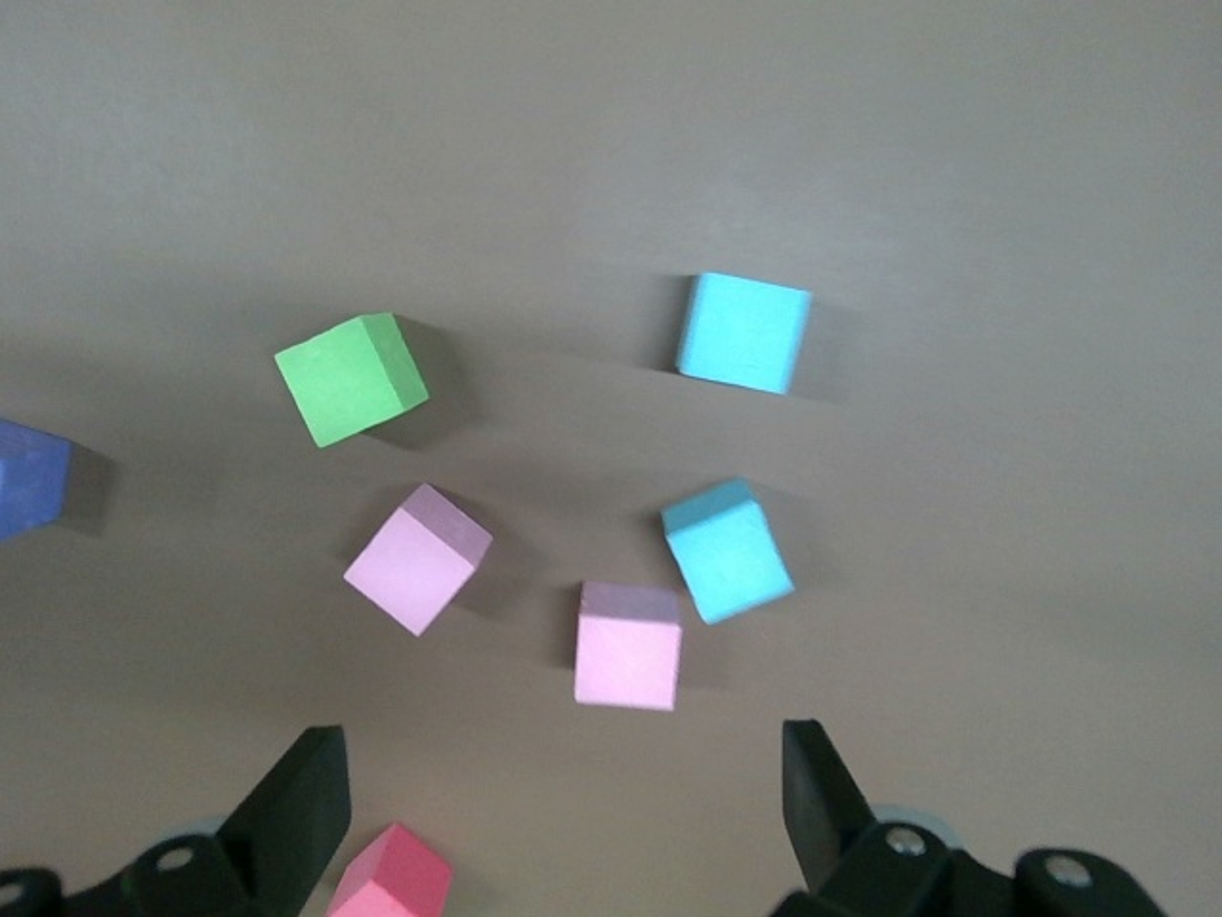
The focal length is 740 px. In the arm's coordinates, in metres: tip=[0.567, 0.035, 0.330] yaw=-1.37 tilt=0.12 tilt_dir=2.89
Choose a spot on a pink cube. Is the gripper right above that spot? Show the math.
Pink cube: at (430, 545)
Spot straight below the gripper: (619, 440)
Error right in the picture ≈ -0.113 m
Error up in the picture ≈ -0.053 m
Picture right, in the arm's axes = (cos(yaw), sin(yaw)) = (cos(-1.37), sin(-1.37)) = (0.199, -0.980)
Picture up, in the arm's axes = (-sin(yaw), cos(yaw)) = (0.980, 0.199)
Move = error right * picture right + error up * picture up = -0.113 * (0.199, -0.980) + (-0.053) * (0.980, 0.199) = (-0.074, 0.100) m
New position = tip + move = (0.567, 0.035) + (-0.074, 0.100) = (0.493, 0.135) m
Distance to move = sqrt((-0.074)^2 + 0.100^2) = 0.124 m
Lined up (within 0.02 m)? 0.124 >= 0.02, so no
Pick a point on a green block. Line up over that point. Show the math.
Green block: at (354, 377)
Spot straight below the gripper: (619, 440)
Error right in the picture ≈ -0.151 m
Error up in the picture ≈ 0.049 m
Picture right, in the arm's axes = (cos(yaw), sin(yaw)) = (cos(-1.37), sin(-1.37)) = (0.199, -0.980)
Picture up, in the arm's axes = (-sin(yaw), cos(yaw)) = (0.980, 0.199)
Move = error right * picture right + error up * picture up = -0.151 * (0.199, -0.980) + 0.049 * (0.980, 0.199) = (0.018, 0.158) m
New position = tip + move = (0.567, 0.035) + (0.018, 0.158) = (0.585, 0.193) m
Distance to move = sqrt(0.018^2 + 0.158^2) = 0.159 m
Lined up before the move (within 0.02 m)? 0.159 >= 0.02, so no
